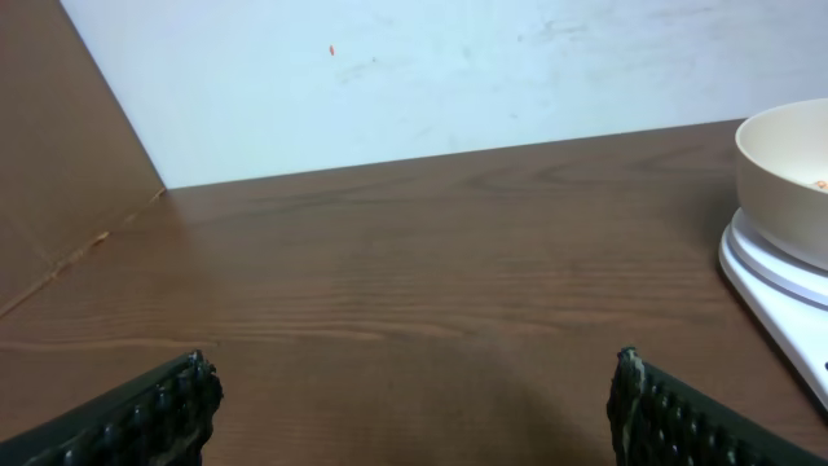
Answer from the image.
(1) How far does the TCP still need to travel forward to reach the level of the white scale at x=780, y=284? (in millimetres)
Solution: approx. 153 mm
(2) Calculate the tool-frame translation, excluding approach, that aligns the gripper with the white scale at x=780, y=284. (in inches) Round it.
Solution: 9 in right, 3 in down
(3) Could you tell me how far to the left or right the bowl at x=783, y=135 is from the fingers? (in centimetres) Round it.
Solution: 28 cm right
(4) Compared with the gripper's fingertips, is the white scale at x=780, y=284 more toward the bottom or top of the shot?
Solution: top
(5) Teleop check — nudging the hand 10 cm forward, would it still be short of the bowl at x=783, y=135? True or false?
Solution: true
